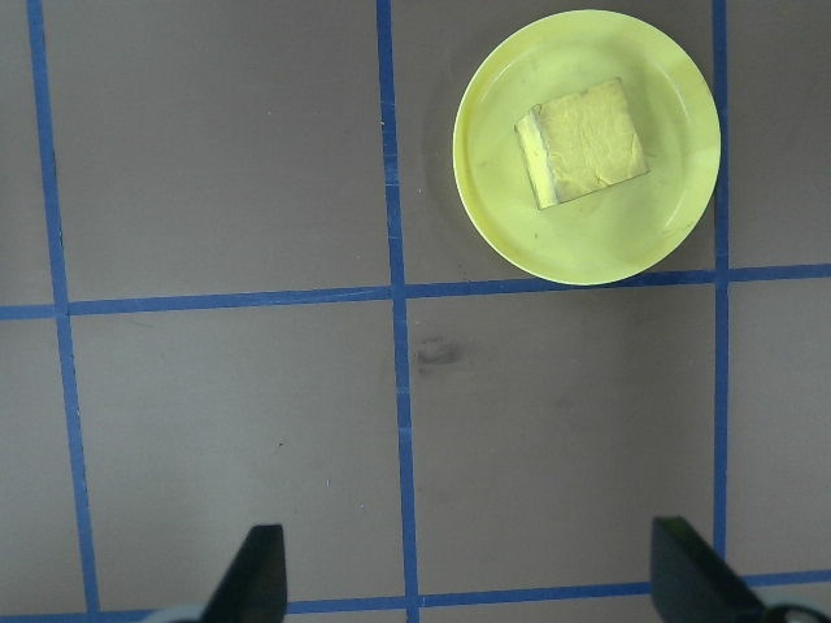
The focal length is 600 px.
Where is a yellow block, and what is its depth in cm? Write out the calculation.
Pixel: (583, 143)
Edges: (525, 162), (633, 125)
Apparent size = sqrt((633 - 525)^2 + (162 - 125)^2) = 114 px
Actual size: about 7.6 cm
Depth = focal length * actual size / apparent size = 600 * 7.6 / 114 = 40.0 cm
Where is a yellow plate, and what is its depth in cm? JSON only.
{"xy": [505, 221], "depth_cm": 43.2}
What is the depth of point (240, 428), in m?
0.446
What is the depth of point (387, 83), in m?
0.423
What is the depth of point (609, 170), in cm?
37.3
